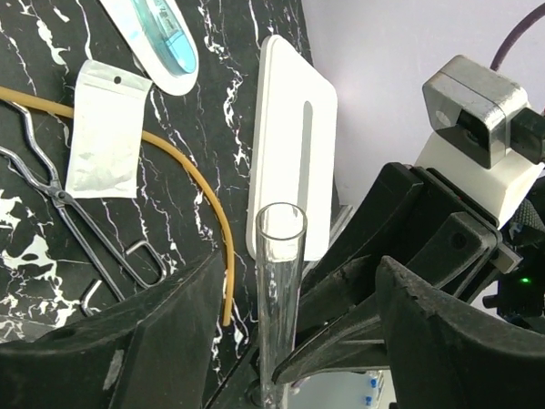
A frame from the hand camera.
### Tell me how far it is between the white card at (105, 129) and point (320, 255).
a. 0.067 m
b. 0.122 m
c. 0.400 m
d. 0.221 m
c.

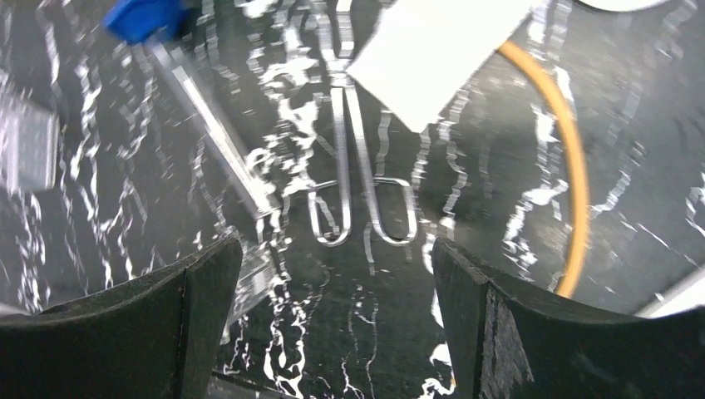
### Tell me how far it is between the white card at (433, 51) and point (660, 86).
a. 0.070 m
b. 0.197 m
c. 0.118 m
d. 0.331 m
c.

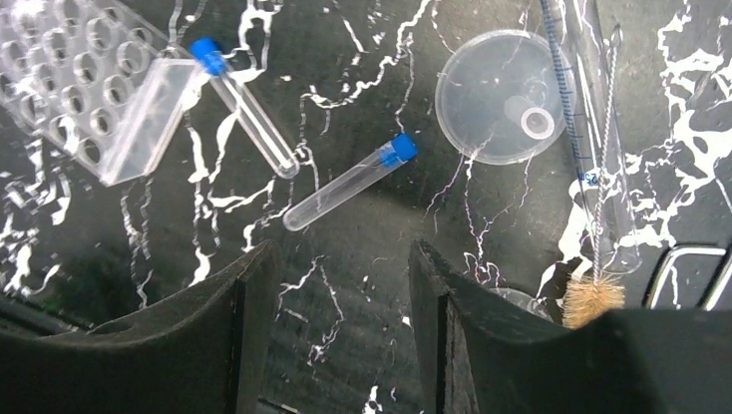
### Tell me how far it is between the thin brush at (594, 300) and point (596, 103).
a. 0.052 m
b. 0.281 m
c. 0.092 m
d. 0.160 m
c.

